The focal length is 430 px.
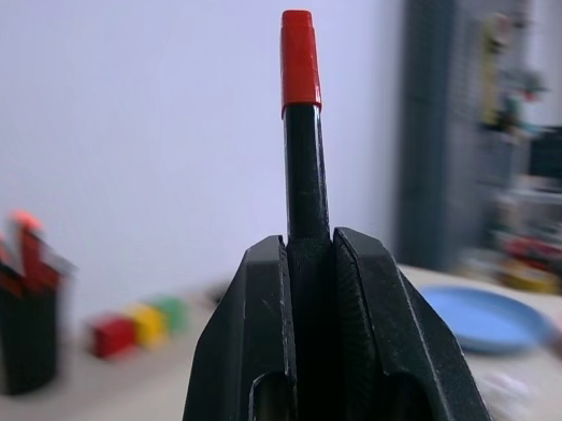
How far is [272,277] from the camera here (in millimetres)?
74

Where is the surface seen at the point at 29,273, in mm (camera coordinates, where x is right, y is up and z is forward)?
(-259, -65, 428)

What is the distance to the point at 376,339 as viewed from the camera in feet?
0.20

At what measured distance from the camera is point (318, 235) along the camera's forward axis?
0.09 metres

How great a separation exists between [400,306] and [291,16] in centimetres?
8.8

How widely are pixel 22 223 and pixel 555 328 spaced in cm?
70.6

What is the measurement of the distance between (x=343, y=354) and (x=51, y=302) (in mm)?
450

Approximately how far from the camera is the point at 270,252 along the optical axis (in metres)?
0.08

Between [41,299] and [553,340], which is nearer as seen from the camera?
[41,299]

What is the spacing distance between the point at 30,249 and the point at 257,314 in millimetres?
449

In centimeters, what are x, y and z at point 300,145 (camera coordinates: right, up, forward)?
(0.5, 1.6, 10.4)

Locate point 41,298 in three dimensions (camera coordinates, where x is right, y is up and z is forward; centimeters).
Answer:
(-24.7, -9.1, 42.9)

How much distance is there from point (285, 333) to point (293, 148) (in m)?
0.05

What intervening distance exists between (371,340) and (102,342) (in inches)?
21.01

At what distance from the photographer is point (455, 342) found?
0.215ft

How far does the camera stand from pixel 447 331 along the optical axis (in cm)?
6.7

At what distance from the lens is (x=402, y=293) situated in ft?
0.23

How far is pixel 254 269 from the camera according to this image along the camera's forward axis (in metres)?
0.08

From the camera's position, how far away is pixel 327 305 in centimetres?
8.4
